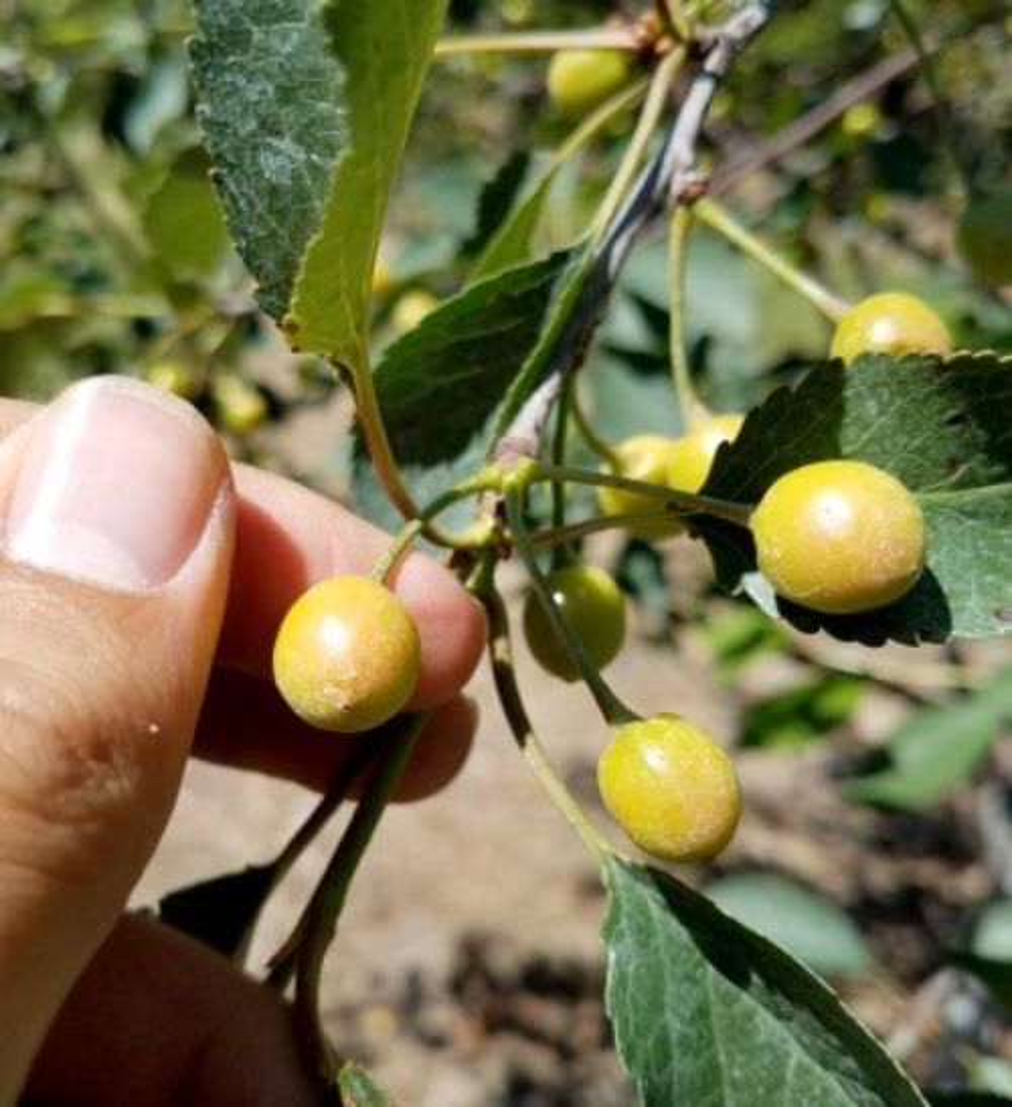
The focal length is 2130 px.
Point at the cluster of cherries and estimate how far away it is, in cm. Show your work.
Position in the image: (656, 755)
Edges: (316, 725), (905, 488)
Apparent span = √((905 − 316)² + (725 − 488)²) = 635 px
True span ≈ 5.5 cm
Depth = focal length × true span ÷ apparent span = 2130 × 5.5 ÷ 635 = 18.4 cm
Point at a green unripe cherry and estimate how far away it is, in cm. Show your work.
Position in the image: (840, 537)
Edges: (751, 523), (923, 551)
Apparent span = √((923 − 751)² + (551 − 523)²) = 174 px
True span ≈ 1.5 cm
Depth = focal length × true span ÷ apparent span = 2130 × 1.5 ÷ 174 = 18.4 cm
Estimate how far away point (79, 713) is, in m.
0.190
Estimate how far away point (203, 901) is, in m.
0.233
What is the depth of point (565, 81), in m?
0.269
